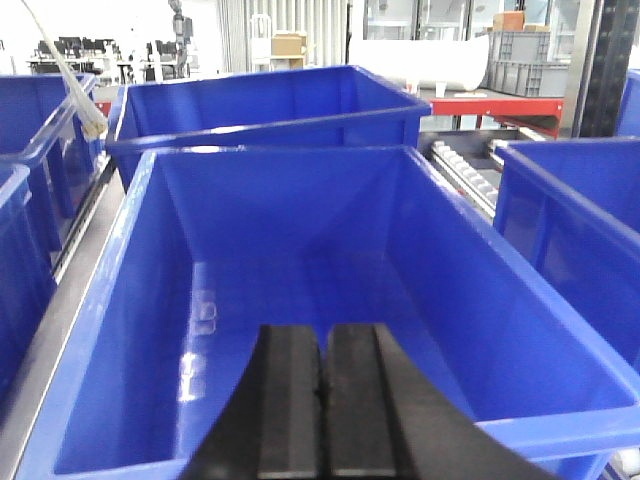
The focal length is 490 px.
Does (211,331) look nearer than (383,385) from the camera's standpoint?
No

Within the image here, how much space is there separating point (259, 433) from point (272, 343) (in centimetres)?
2.7

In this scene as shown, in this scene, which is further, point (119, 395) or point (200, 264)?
point (200, 264)

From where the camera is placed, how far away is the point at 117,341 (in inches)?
14.58

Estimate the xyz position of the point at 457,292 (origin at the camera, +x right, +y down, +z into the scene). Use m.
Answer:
(0.140, 0.072, 0.506)

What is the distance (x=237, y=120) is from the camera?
105.7 centimetres

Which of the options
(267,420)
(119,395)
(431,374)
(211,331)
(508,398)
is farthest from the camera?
(211,331)

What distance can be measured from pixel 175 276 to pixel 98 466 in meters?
0.361

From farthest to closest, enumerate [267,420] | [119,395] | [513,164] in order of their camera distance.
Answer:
[513,164], [119,395], [267,420]

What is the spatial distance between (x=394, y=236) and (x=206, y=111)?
1.741 feet

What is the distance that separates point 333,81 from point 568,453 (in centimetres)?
97.0

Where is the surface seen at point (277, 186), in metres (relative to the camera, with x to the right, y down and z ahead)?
(-0.058, -0.049, 0.673)

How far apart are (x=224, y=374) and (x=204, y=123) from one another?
0.644 m

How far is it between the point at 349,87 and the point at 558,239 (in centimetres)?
68.0

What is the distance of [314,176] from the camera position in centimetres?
67.5

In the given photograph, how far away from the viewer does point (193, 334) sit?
57.6 centimetres

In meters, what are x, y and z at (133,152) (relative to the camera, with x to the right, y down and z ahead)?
(-0.251, -0.094, 0.669)

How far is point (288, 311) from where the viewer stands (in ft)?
2.022

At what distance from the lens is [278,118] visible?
1.095 m

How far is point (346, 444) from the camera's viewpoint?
7.5 centimetres

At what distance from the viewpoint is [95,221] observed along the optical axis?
2.646ft

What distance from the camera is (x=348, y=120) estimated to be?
716mm

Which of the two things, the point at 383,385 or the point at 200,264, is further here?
the point at 200,264
